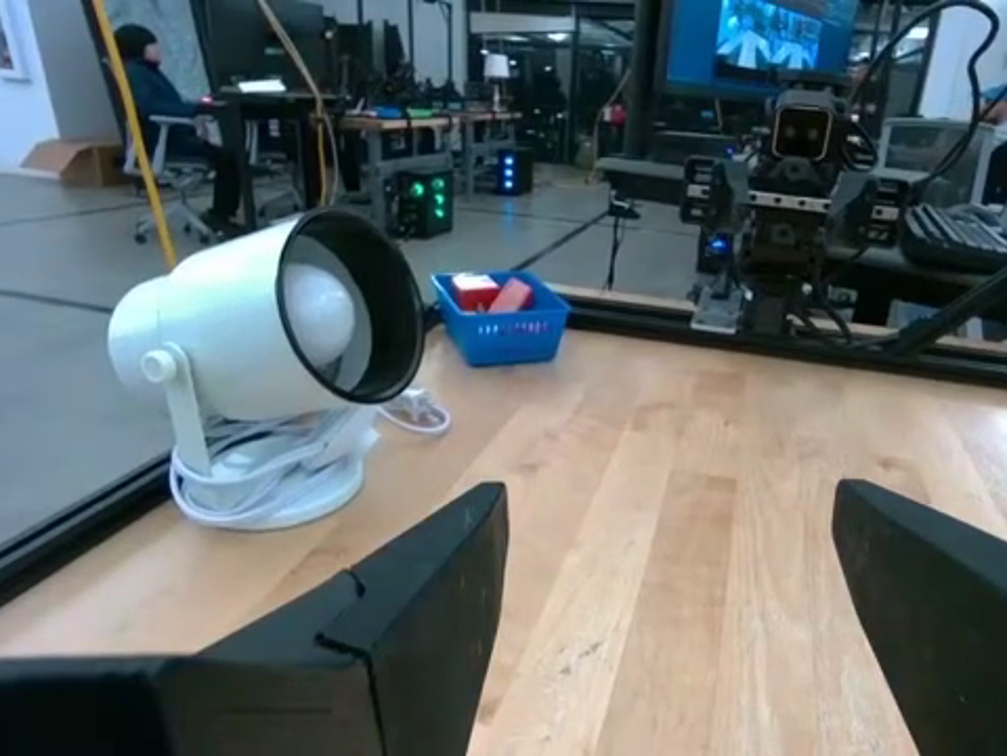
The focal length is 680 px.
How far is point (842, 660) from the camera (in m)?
0.340
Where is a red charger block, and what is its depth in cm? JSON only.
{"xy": [512, 301], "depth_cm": 69.5}
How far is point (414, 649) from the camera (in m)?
0.068
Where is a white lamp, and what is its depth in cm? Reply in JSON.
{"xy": [267, 337], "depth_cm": 32.9}
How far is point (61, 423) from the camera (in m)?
2.127
